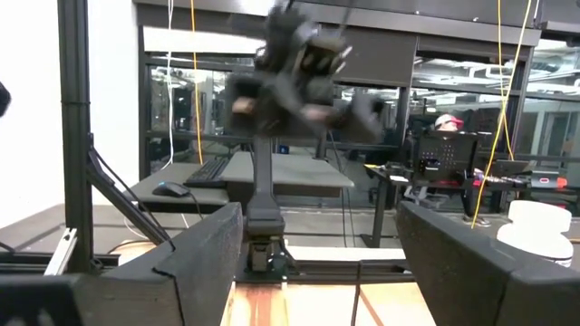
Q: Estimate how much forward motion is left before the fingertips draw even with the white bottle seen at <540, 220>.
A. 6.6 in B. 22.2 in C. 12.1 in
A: A
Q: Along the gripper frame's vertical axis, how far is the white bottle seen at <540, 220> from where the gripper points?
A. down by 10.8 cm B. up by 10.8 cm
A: A
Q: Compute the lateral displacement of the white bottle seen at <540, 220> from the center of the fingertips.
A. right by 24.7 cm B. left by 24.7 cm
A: A
